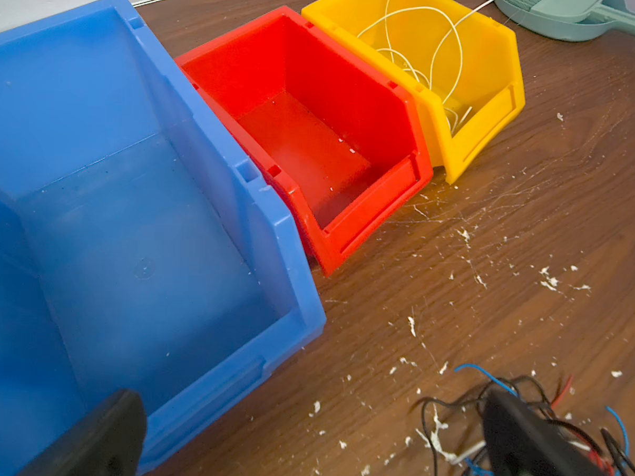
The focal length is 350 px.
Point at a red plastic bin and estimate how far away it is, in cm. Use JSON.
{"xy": [315, 114], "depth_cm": 35.0}
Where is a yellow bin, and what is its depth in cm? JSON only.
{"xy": [484, 93], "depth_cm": 33.9}
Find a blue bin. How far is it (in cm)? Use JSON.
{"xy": [87, 251], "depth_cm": 26.8}
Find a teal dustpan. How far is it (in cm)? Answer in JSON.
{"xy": [593, 7], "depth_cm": 44.0}
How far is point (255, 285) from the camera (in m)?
0.259
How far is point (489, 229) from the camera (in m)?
0.297
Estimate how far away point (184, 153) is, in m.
0.283
